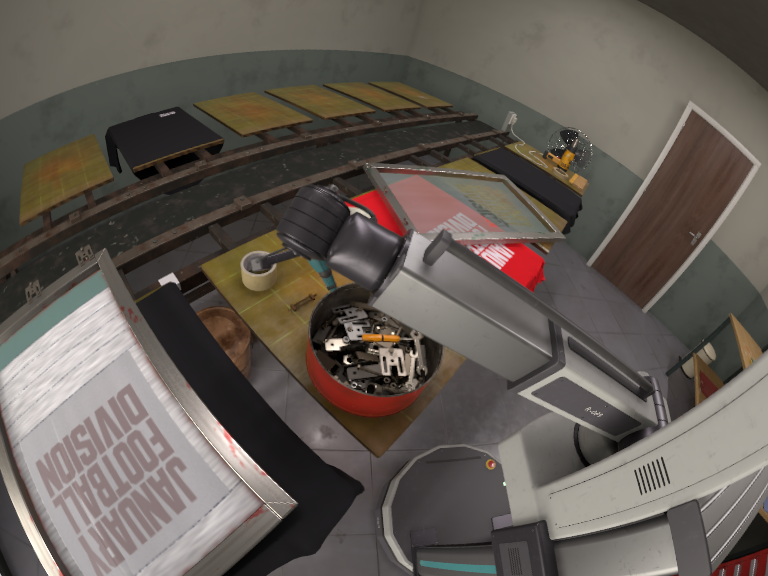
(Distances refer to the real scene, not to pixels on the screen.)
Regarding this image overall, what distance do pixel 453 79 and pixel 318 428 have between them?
3.659m

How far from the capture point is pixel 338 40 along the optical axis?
8.389 ft

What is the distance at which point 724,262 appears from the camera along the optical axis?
207.8 centimetres

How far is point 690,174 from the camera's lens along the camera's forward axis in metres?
1.987

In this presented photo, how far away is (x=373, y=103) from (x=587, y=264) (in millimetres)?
2724

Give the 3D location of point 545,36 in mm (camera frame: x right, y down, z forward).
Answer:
(1581, -2463, 2338)

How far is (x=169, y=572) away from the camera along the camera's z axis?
0.950 feet

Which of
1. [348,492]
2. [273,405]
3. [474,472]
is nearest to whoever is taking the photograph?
[348,492]

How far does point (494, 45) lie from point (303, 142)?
2.818 m

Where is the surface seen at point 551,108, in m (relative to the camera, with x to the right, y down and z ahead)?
(1.679, -1.799, 2.714)

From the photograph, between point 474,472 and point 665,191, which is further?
point 665,191

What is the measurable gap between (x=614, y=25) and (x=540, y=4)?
75.9cm

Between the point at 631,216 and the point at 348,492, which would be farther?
the point at 631,216

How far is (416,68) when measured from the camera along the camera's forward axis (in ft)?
11.155

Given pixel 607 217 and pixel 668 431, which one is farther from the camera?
pixel 607 217

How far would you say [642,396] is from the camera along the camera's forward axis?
1.404ft

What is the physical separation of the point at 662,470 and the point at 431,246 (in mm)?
411

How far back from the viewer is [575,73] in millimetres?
2366

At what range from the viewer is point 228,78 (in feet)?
6.766

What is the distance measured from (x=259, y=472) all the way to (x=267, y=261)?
1.019 ft

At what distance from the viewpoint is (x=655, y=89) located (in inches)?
75.69

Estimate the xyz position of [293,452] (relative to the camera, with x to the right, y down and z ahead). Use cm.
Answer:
(-15.0, 27.3, 49.4)

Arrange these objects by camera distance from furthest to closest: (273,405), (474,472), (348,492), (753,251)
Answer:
(753,251) → (273,405) → (474,472) → (348,492)
